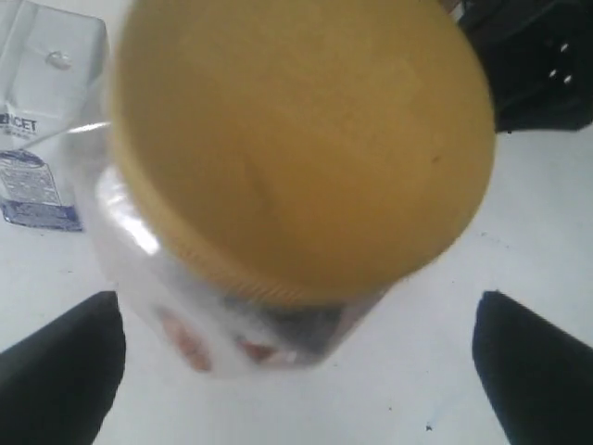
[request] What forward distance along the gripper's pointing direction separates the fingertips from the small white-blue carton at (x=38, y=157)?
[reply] Estimated 5.4 cm.
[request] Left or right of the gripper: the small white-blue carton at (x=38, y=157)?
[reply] The answer is left.
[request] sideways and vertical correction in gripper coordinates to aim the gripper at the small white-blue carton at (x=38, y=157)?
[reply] Go 9.1 cm to the left and 3.0 cm up.
